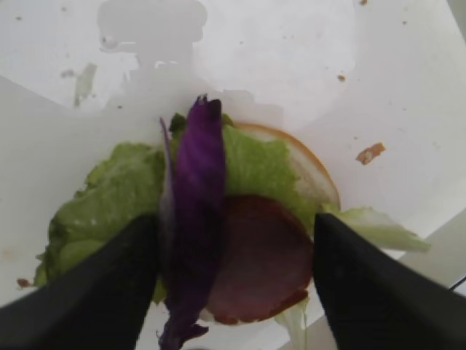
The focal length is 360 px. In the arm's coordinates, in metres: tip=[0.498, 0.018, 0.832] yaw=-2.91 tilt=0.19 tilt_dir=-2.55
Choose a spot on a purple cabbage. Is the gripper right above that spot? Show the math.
Purple cabbage: at (194, 255)
Where the gripper would land: (232, 231)
Offset right in the image: about -0.015 m
Offset up in the image: about -0.003 m
Image right, in the arm's axes = (cos(yaw), sin(yaw)) = (cos(-2.91), sin(-2.91)) = (-0.973, -0.230)
Image up, in the arm's axes = (-sin(yaw), cos(yaw)) = (0.230, -0.973)
Move = offset right * image right + offset up * image up = -0.015 * (-0.973, -0.230) + (-0.003) * (0.230, -0.973) = (0.014, 0.006) m
Target = tip + move = (0.498, 0.018) + (0.014, 0.006) = (0.512, 0.024) m
Distance to move = sqrt(0.014^2 + 0.006^2) = 0.015 m
Lined up (within 0.02 m)? 0.015 < 0.02, so yes
